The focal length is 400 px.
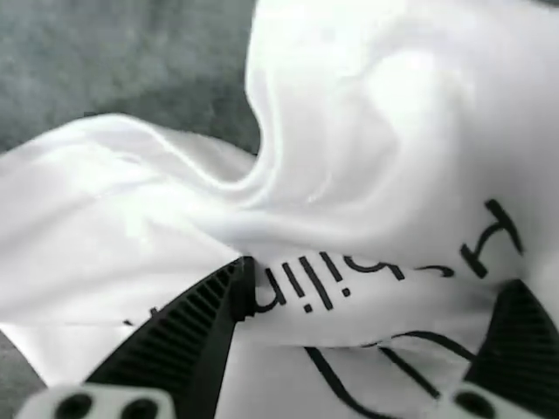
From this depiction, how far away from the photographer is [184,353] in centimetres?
8.9

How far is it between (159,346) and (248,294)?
0.036m

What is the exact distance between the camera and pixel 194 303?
106 millimetres

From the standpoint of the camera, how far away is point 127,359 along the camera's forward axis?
8.6cm

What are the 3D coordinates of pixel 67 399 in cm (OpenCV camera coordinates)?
(-3.7, 3.5, 7.2)

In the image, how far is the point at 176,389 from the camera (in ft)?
0.263

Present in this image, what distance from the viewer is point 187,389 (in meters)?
0.081

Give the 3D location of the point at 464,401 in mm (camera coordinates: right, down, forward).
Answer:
(35, 36, 73)

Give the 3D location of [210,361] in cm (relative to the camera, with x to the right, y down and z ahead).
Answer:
(-1.4, 3.8, 9.6)

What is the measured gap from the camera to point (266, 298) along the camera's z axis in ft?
0.421

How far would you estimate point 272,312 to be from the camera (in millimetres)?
128

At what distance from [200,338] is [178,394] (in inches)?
0.64

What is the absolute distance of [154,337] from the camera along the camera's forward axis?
93mm

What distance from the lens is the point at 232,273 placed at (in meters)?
0.119
